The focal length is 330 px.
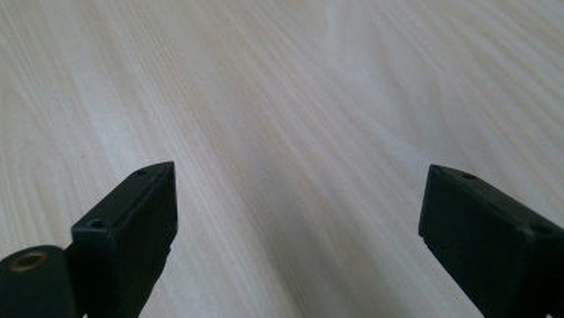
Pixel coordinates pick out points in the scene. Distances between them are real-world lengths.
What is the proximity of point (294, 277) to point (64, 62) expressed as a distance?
171mm

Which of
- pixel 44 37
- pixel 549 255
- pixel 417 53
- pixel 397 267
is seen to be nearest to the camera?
pixel 549 255

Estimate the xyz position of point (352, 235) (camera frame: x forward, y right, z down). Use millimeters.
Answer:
(145, 31, 33)

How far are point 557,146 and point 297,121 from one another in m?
0.11

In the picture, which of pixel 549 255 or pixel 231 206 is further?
pixel 231 206

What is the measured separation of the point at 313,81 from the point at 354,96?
21mm

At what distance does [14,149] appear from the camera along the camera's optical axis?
16.8 cm

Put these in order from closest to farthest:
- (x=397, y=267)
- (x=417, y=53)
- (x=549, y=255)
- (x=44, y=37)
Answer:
(x=549, y=255) < (x=397, y=267) < (x=417, y=53) < (x=44, y=37)

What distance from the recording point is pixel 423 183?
149 millimetres

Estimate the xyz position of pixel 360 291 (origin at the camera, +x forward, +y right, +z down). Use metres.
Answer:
(0.140, 0.033, 0.056)

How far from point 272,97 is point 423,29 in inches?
3.28

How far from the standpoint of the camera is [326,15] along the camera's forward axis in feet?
0.57

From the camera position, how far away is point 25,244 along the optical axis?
154mm

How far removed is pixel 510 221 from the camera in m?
0.07

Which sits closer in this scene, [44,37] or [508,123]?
[508,123]

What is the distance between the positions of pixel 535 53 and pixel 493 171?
6.3 cm

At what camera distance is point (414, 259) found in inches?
5.55

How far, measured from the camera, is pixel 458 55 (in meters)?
0.16

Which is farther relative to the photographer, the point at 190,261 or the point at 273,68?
the point at 273,68

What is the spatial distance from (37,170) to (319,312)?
156 mm

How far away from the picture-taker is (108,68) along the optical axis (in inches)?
6.93

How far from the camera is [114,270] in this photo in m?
0.06

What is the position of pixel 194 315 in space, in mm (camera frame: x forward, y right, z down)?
(141, -38, 68)
